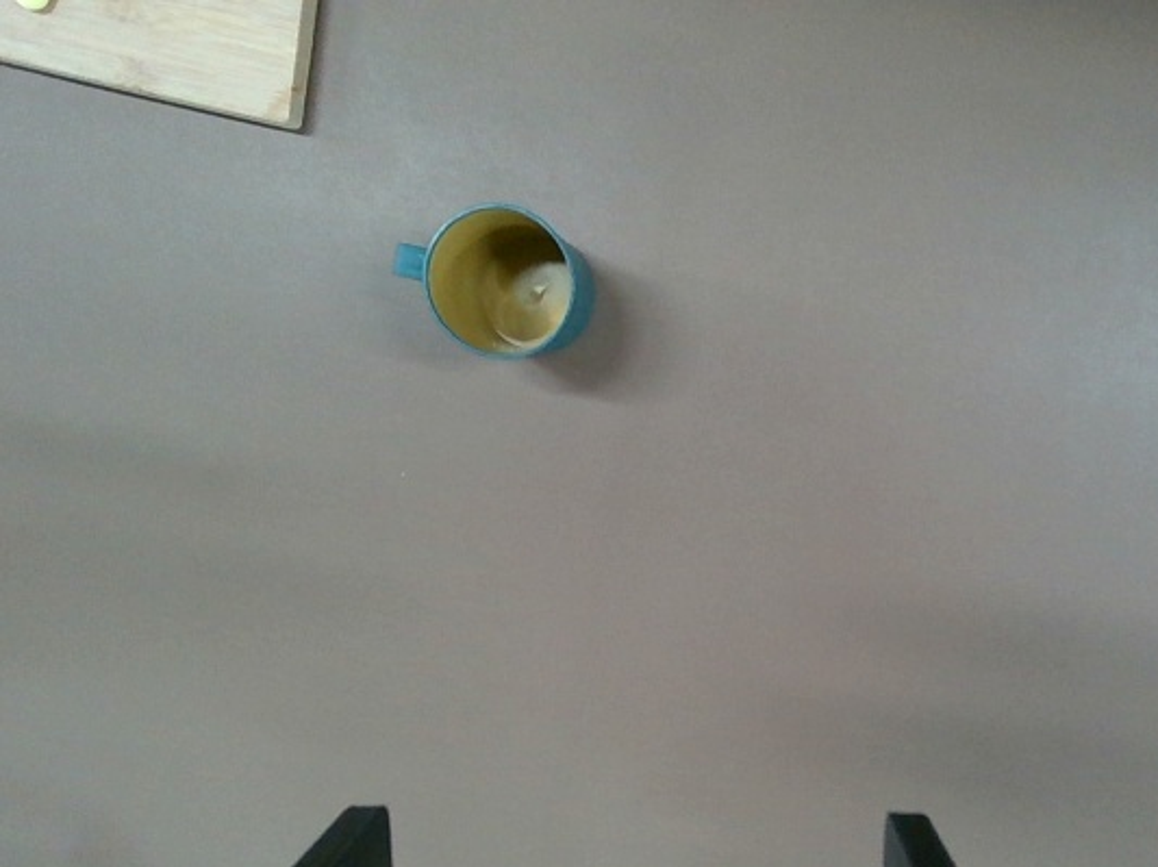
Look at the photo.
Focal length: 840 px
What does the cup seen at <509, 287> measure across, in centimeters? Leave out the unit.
9.9
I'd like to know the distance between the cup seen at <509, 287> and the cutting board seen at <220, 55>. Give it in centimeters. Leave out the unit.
21.8
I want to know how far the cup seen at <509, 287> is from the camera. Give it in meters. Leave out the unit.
0.543
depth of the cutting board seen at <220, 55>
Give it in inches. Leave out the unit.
20.0
